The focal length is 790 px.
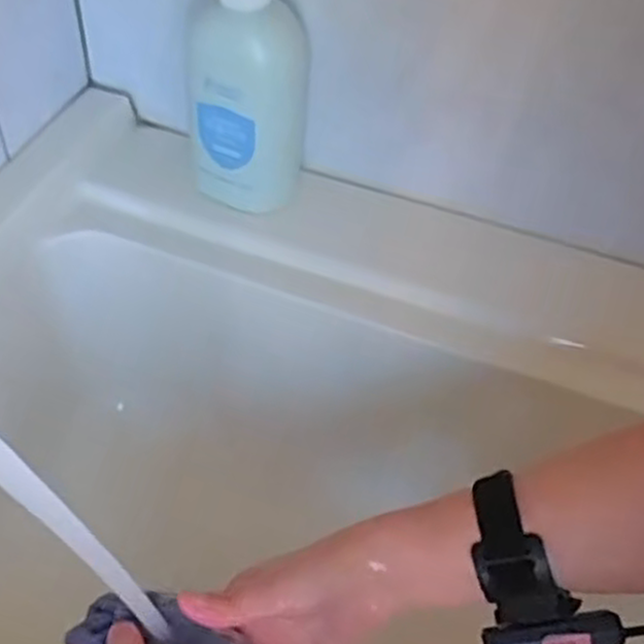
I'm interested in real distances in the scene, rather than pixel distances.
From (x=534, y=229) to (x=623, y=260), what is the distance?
71 mm

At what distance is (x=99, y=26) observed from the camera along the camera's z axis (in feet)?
2.173

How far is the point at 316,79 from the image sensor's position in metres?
0.616

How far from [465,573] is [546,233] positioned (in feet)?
1.084

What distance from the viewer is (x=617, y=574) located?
398 millimetres

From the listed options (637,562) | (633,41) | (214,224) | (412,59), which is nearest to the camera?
(637,562)

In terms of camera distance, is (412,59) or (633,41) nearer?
(633,41)

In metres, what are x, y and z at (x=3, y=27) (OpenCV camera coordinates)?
(-0.260, -0.240, 0.632)

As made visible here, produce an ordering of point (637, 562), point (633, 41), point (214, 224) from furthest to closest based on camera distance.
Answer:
1. point (214, 224)
2. point (633, 41)
3. point (637, 562)

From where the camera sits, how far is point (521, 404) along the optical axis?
1.926ft

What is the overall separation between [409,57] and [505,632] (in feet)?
1.268

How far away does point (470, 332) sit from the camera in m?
0.589

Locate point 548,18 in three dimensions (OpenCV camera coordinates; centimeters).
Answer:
(14.2, -19.3, 52.7)

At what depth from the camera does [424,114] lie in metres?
0.614

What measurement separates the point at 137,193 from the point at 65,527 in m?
0.401

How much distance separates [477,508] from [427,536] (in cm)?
3.0

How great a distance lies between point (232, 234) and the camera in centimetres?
63.4

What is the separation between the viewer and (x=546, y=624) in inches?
16.37

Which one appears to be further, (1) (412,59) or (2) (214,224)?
(2) (214,224)

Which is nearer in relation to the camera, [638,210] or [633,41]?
[633,41]

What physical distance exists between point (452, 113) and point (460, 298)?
137 mm

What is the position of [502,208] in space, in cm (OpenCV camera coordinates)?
(14.2, -9.0, 65.4)

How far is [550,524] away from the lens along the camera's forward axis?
396 millimetres
